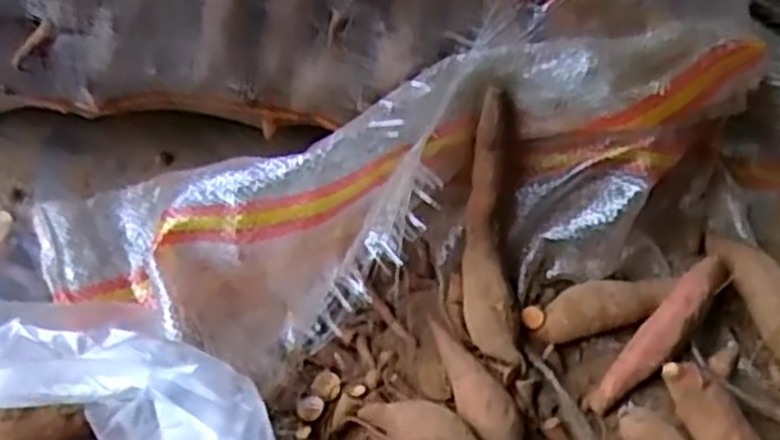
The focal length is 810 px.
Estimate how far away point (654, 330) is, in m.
0.480
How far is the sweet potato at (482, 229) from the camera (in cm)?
48.9
